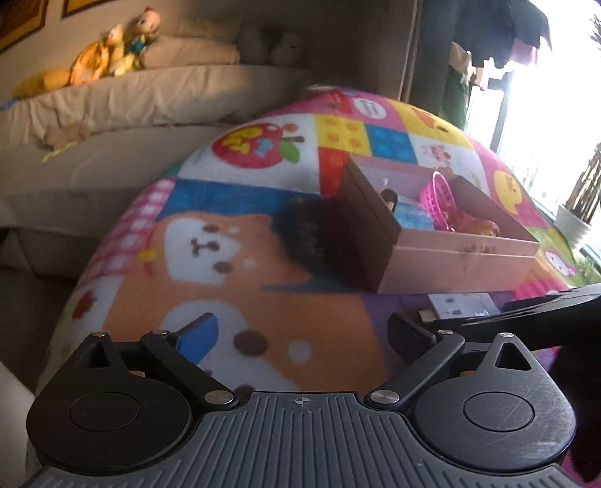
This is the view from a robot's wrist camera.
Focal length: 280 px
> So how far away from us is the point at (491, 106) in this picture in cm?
210.4
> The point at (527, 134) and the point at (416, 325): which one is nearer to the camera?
point at (416, 325)
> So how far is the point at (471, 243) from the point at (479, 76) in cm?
271.5
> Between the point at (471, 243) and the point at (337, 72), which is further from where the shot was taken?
point at (337, 72)
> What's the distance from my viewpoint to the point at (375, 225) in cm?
23.9
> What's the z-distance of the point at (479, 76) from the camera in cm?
185.4
